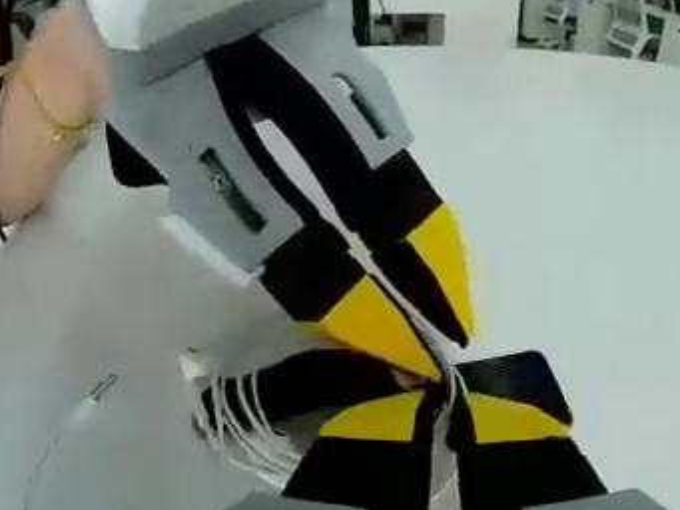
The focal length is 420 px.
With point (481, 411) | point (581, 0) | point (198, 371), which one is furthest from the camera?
point (581, 0)

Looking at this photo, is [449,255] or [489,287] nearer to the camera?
[449,255]

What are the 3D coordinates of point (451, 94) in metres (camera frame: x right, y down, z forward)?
(0.107, -0.160, 0.387)

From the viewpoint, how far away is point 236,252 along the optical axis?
0.385 ft

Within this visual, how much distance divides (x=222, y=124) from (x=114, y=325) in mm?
125

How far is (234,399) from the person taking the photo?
5.47 inches

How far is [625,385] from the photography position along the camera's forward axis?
13.6 centimetres

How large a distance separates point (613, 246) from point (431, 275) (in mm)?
128

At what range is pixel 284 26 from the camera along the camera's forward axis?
12.3cm

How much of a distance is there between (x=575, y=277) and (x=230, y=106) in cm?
16.9

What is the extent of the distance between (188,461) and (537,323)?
0.151m

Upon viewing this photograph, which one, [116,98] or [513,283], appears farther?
[513,283]

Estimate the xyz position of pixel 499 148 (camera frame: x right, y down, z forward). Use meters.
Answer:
(0.117, -0.080, 0.291)

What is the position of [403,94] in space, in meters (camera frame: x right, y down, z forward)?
(0.059, -0.159, 0.394)

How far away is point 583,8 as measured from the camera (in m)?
2.720

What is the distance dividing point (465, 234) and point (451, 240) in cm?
7.9

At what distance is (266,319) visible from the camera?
0.603 ft

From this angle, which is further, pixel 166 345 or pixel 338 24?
pixel 166 345

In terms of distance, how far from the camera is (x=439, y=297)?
0.465 feet

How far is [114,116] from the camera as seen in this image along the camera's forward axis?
104 millimetres

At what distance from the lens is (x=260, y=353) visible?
0.169m

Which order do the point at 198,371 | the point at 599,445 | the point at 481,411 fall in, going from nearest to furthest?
the point at 481,411 < the point at 599,445 < the point at 198,371

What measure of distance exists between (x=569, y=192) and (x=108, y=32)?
0.260 metres
